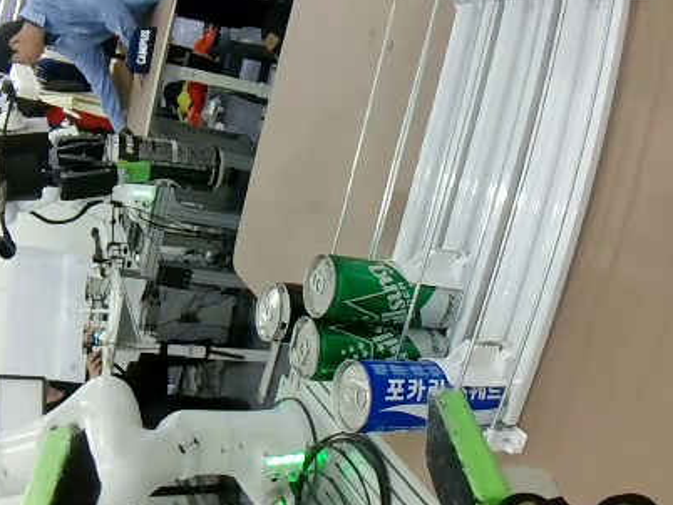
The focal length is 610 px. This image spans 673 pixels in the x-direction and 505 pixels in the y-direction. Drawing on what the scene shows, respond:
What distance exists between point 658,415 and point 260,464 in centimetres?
78.0

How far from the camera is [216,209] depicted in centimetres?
290.6

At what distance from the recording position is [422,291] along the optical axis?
51.4cm

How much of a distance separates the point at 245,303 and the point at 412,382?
321.2 cm

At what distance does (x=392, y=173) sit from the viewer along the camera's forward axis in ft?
2.157

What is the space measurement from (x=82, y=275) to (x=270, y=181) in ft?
7.921

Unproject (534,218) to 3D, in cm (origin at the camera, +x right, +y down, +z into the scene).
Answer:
(15.9, -2.7, 46.8)

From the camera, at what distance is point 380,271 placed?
49.0cm

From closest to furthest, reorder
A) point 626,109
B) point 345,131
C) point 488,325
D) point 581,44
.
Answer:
point 626,109 → point 581,44 → point 488,325 → point 345,131

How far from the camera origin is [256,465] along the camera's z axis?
100.2 centimetres

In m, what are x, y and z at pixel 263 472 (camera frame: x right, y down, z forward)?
(-0.124, 0.384, 1.004)

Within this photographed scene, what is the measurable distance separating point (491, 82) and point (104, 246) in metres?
3.158

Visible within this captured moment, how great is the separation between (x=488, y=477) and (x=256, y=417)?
3.234 ft

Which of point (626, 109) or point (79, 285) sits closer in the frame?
point (626, 109)

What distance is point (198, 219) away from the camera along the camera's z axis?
2756mm

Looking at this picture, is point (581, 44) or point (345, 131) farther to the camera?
point (345, 131)

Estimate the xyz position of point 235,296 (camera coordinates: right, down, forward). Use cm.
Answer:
(-61.9, 27.2, 367.4)

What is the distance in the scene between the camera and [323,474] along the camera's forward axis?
0.977 meters

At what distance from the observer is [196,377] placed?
12.152 ft

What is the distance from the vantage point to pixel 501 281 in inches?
19.35

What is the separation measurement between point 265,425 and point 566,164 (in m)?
0.765

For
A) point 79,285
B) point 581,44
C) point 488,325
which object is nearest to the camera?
point 581,44

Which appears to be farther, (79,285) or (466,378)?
(79,285)
